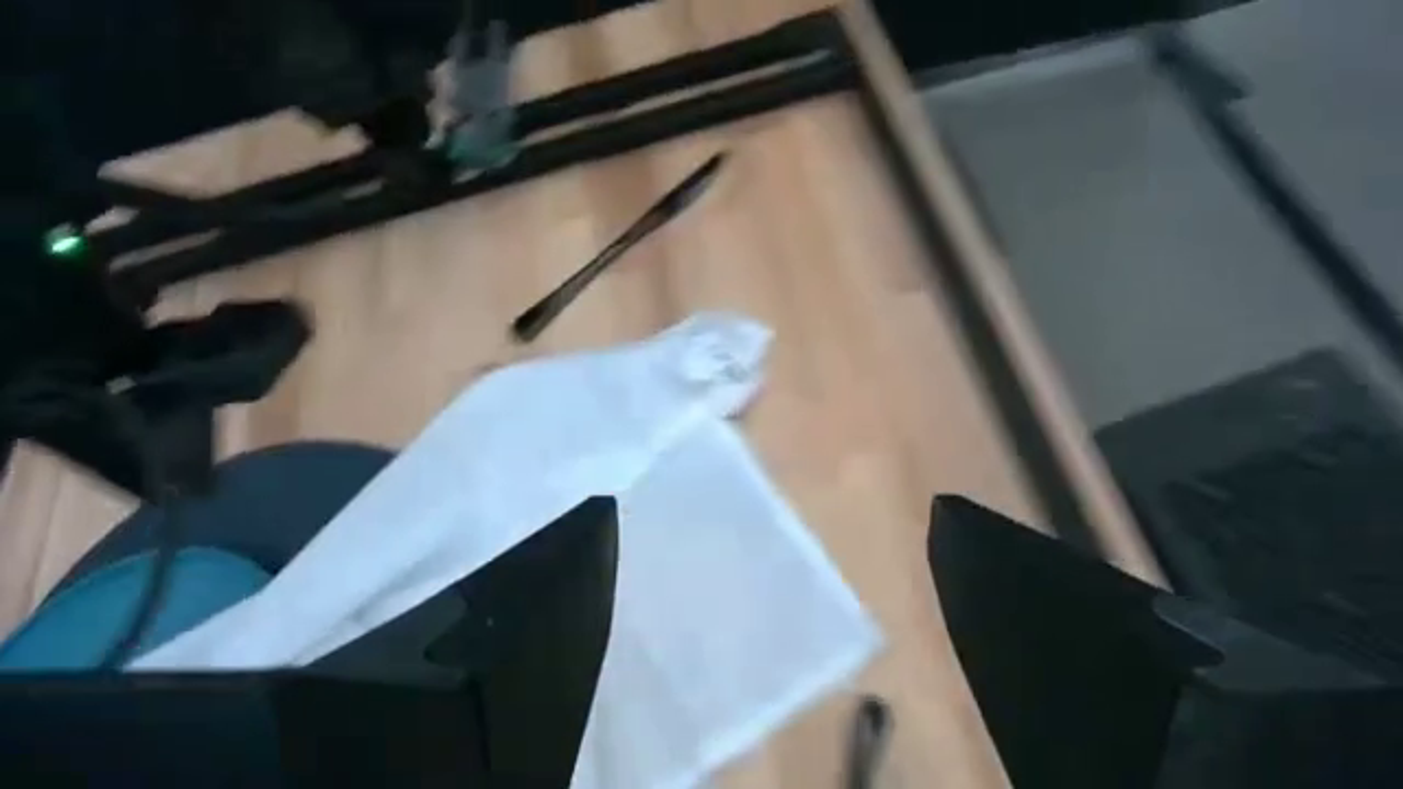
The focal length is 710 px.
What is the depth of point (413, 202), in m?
0.60
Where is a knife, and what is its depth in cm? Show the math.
Location: (625, 242)
Edges: (515, 336), (721, 163)
Size in pixels = sqrt((721 - 515)^2 + (336 - 163)^2) = 269 px
Real size ≈ 21.5 cm
Distance from the camera = focal length * real size / size in pixels = 710 * 21.5 / 269 = 56.7 cm
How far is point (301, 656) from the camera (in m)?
0.40
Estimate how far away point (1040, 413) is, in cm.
42.2
